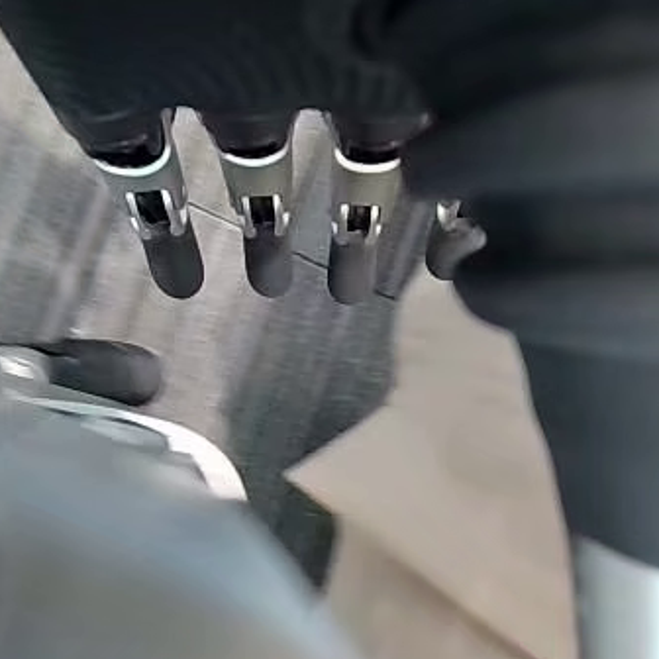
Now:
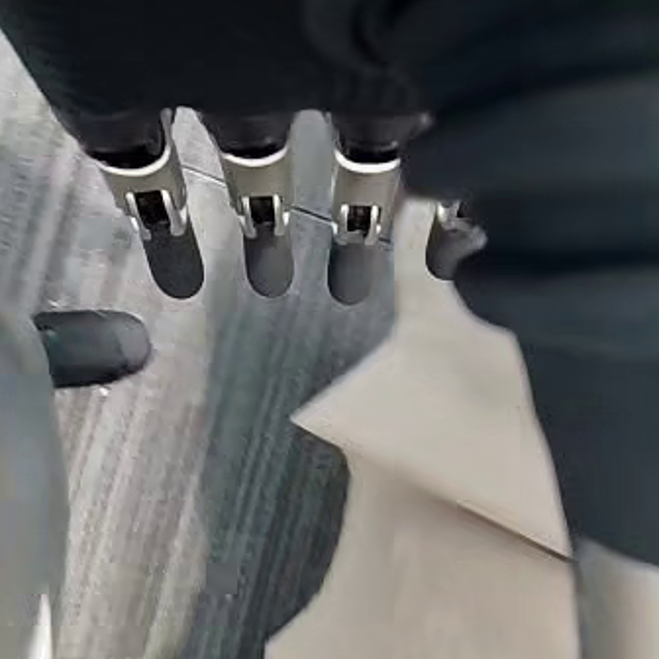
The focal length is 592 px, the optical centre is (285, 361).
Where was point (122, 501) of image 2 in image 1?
hidden
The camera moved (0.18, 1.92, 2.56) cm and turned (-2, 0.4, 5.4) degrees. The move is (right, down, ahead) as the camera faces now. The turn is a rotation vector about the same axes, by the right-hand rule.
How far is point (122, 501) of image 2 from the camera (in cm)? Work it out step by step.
In image 1: hidden, so can't triangulate
Depth by eye ≈ 54.3 cm
